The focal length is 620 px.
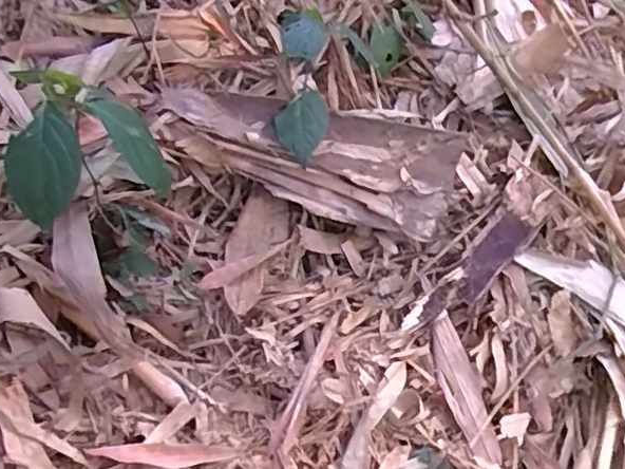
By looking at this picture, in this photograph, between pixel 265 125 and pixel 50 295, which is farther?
pixel 265 125

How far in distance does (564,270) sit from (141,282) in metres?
0.492

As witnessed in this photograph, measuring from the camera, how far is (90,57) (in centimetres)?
74.0

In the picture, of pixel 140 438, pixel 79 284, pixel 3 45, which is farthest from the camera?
pixel 3 45

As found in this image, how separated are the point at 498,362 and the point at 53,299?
48.1 centimetres

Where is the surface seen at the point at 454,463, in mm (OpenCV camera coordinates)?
(158, 255, 690)

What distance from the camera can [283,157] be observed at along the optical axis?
2.415 ft

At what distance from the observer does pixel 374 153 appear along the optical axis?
77.3 centimetres

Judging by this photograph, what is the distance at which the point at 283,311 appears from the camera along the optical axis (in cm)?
74.1

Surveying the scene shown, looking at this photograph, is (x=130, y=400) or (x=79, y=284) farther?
(x=130, y=400)

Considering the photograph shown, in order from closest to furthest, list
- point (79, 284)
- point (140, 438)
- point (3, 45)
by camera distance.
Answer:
point (79, 284) → point (140, 438) → point (3, 45)

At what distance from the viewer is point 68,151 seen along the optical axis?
0.490 m

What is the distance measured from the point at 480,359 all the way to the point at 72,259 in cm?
44.7

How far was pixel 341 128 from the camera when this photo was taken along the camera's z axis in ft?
2.509

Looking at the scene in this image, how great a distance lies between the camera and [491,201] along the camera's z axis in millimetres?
805

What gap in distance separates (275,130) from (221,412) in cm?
33.0

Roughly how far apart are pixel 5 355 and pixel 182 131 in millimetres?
294

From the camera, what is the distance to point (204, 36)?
85.5 centimetres

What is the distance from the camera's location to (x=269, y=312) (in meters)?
0.737

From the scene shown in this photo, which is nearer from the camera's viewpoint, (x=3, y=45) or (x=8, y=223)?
(x=8, y=223)

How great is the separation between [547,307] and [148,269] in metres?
0.457

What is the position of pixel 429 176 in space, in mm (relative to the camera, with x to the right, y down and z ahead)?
(149, -73, 789)

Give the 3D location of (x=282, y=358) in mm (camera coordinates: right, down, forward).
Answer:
(-34, 142, 714)
